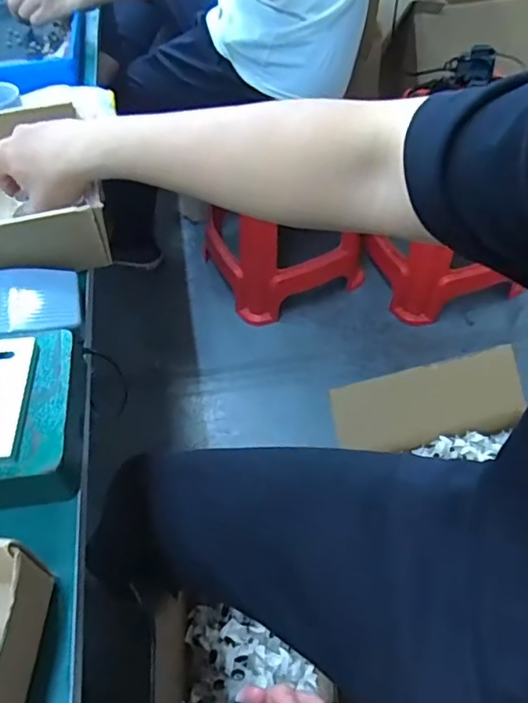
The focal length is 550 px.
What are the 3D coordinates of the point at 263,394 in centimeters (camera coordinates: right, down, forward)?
(-0.4, 10.2, 128.4)

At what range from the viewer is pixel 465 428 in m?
1.104

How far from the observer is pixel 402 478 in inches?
20.34

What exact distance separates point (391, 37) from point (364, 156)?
1.432m

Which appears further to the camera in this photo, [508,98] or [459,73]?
[459,73]

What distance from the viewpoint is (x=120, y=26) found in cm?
108.8

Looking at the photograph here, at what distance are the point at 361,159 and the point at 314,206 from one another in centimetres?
4.9

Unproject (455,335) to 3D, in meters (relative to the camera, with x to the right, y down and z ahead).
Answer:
(0.473, -0.038, 1.377)

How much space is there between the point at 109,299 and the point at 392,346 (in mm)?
719

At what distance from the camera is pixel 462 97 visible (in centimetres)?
32.8

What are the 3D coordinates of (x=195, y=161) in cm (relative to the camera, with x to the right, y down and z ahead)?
(-5.4, -14.7, 42.3)

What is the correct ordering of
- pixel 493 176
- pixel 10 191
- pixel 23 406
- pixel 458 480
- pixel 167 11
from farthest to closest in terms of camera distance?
pixel 167 11
pixel 10 191
pixel 458 480
pixel 23 406
pixel 493 176

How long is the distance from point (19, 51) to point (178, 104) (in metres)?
0.346

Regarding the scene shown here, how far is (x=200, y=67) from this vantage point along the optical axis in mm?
1031

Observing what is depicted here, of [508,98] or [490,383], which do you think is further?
[490,383]

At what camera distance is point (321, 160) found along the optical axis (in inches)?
15.31

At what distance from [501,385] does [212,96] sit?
0.792 meters

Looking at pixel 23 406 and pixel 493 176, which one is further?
pixel 23 406

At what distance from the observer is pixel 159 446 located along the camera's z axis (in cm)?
116.8

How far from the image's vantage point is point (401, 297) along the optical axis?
1.378 m

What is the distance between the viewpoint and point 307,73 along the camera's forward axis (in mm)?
1001

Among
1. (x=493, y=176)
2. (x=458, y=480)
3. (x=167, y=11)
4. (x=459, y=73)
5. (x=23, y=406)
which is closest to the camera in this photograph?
(x=493, y=176)

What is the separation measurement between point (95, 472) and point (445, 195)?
92.0 centimetres
